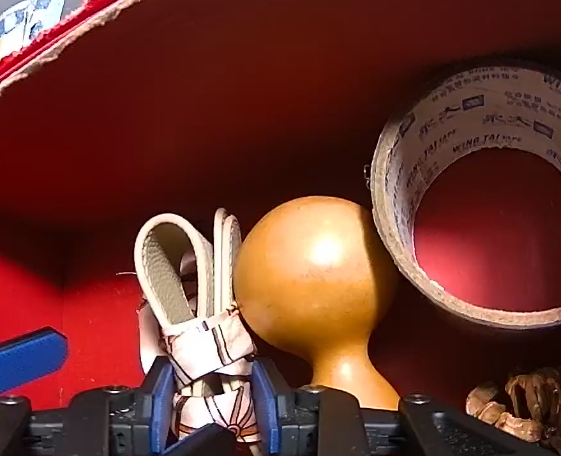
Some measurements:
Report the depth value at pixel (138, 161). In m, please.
It's 0.188 metres away.
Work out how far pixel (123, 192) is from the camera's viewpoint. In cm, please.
It's about 21.8 centimetres away.
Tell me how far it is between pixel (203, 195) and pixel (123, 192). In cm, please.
My estimate is 3.9 centimetres.
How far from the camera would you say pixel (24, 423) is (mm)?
Approximately 75 millimetres.
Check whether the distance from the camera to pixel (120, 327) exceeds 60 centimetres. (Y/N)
N
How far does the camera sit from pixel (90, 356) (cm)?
It's roughly 24.8 centimetres from the lens.
